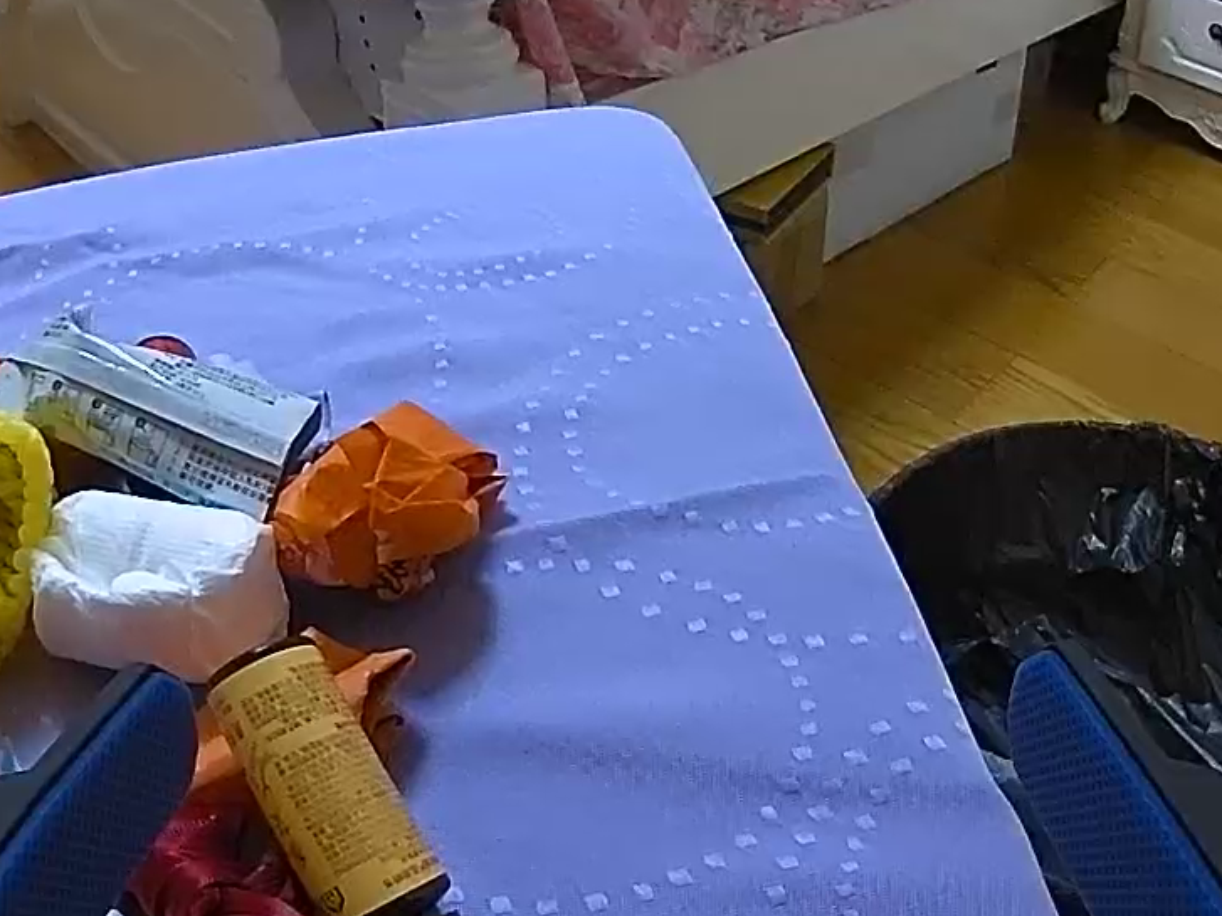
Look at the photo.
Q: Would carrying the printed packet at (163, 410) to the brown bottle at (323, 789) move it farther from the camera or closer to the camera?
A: closer
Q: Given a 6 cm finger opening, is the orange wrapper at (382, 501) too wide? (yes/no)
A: No
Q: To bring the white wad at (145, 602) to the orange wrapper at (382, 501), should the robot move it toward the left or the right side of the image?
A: right
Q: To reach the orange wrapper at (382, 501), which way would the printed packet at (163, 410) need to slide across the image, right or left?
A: right
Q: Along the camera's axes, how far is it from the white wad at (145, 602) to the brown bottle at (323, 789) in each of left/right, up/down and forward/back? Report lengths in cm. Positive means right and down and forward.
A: [4.7, 2.2, -3.6]
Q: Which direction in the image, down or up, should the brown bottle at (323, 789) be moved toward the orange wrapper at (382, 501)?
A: up
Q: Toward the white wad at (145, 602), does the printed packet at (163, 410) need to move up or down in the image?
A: down
